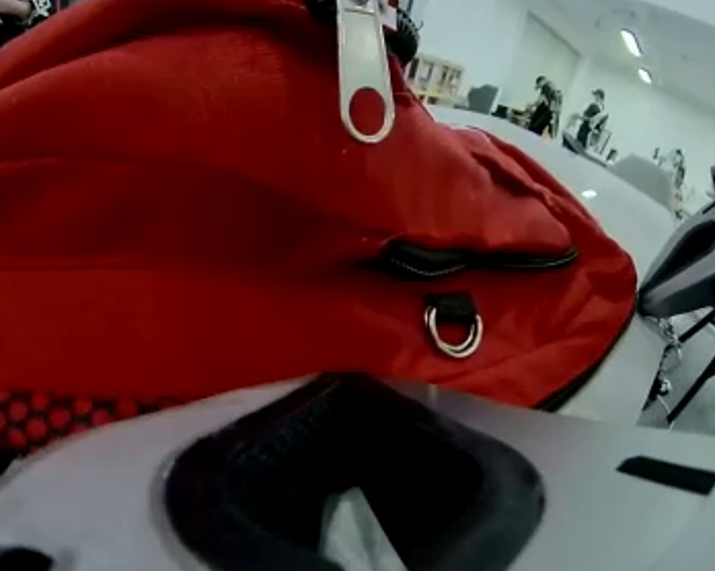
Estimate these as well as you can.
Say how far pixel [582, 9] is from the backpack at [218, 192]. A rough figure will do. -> About 540 cm, straight-line.
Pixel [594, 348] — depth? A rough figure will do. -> I'd estimate 16 cm.
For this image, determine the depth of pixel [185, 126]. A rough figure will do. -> Roughly 10 cm.
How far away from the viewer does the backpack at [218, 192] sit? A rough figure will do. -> It's about 10 cm away.
